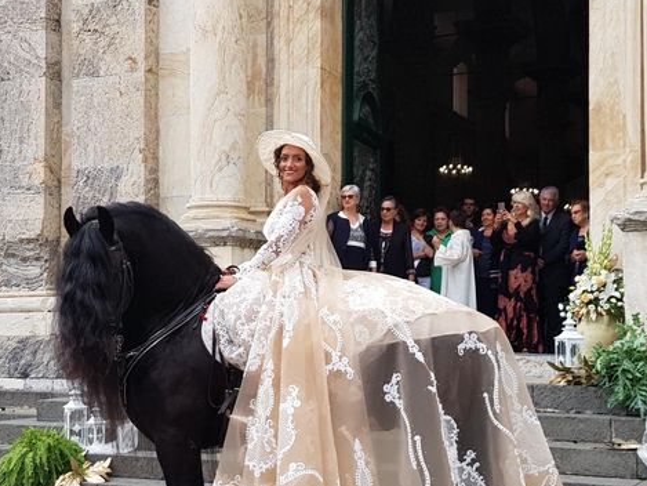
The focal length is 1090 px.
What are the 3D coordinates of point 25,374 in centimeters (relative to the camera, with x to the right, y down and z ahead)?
(-333, 147, 1219)

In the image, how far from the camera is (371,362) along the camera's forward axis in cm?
524

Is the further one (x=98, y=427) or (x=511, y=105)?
(x=511, y=105)

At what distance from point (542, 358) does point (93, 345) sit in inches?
210

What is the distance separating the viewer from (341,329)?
5298 mm

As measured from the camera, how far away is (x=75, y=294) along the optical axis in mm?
5292

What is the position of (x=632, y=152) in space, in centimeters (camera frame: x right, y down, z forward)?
(272, -80, 957)

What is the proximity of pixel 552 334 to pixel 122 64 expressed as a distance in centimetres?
550

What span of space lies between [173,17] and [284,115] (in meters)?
1.75

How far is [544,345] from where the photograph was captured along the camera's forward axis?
11162mm

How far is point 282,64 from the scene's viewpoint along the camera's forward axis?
38.3ft

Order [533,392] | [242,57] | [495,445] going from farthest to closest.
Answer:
[242,57], [533,392], [495,445]

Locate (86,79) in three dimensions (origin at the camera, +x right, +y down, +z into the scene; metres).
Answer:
(-2.66, -1.83, 12.18)

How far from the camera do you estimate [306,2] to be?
11.6 metres

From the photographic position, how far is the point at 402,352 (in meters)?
5.20

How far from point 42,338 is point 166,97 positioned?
3.02m

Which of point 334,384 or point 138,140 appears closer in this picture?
point 334,384

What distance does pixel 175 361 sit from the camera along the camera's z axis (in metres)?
5.51

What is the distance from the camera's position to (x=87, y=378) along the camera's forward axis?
5.42m

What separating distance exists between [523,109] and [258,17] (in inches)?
609

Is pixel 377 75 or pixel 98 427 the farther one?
pixel 377 75

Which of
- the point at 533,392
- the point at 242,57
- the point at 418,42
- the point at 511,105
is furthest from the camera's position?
the point at 511,105

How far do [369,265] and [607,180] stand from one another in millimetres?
2537
